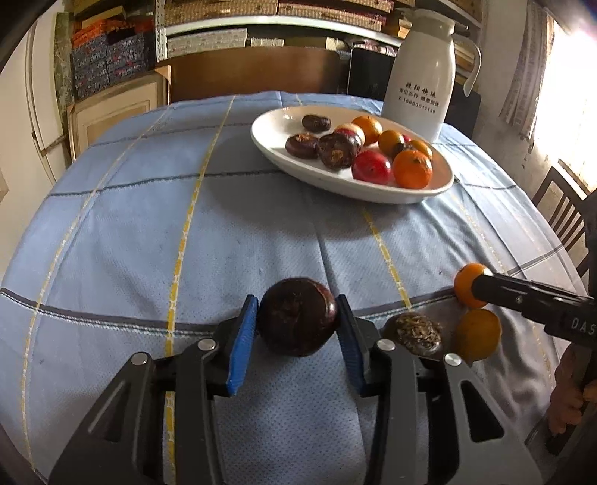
Q: Estimate depth: the dark brown round fruit near (297, 316). Give it in cm. Roughly is fine. Digits only.
A: 11
Q: Tell me whether the tall white jug near (424, 71) is closer to the camera than point (113, 192).
A: Nope.
Q: Point (388, 137): less than 50 cm from camera?
A: Yep.
Q: Guess how far the white oval bowl near (276, 131) is from the lens. Give it in cm. Roughly is fine. Digits only.
A: 28
Q: For this image, determine the depth of point (288, 236). Give it in cm. Roughly is fine. Digits only.
A: 18
